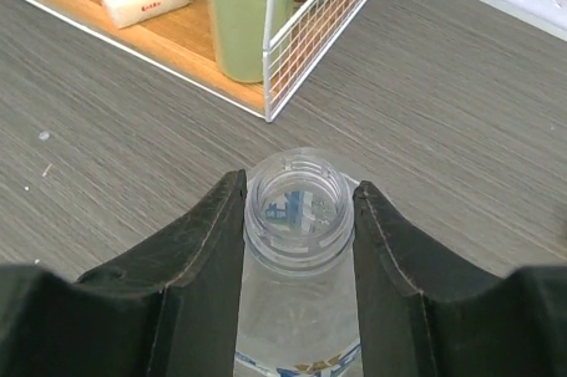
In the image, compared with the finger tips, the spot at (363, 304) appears lower.
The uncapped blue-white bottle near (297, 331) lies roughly 4 centimetres from the fingertips.
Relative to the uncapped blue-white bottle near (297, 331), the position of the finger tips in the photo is higher.
